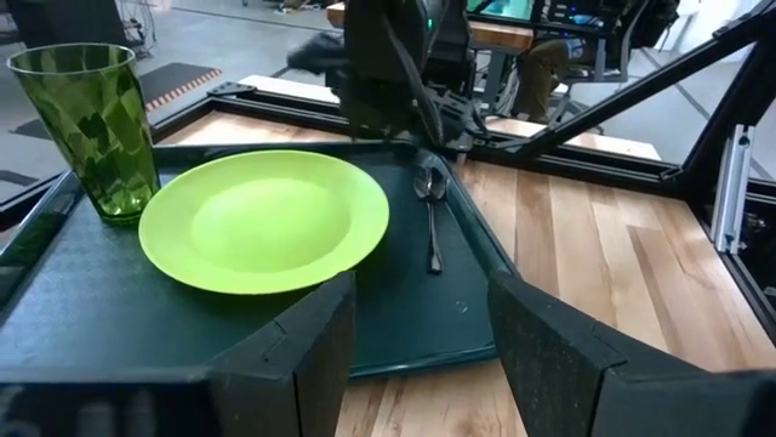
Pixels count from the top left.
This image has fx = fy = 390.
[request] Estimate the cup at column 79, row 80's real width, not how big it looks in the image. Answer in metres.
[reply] 0.081 metres
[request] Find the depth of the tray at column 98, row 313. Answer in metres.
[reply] 0.315 metres
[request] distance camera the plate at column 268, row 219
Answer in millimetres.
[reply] 421 millimetres
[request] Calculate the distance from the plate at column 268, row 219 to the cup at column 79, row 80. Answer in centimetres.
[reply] 19.5 centimetres
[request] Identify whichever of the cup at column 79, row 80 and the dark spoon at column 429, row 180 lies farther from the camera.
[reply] the dark spoon
